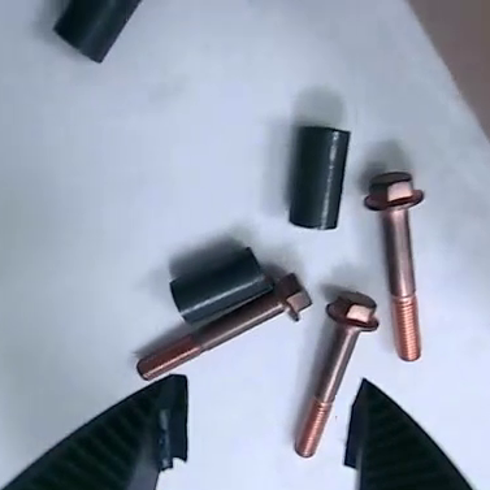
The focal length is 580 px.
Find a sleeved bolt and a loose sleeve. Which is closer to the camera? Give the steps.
Sleeved bolt: pixel (219, 312), depth ≈ 21.8 cm
Loose sleeve: pixel (320, 176), depth ≈ 19.2 cm
Depths: 19.2 < 21.8
Closer to the camera: loose sleeve
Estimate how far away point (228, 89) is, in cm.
19.7
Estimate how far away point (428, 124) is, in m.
0.201
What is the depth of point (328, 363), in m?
0.227
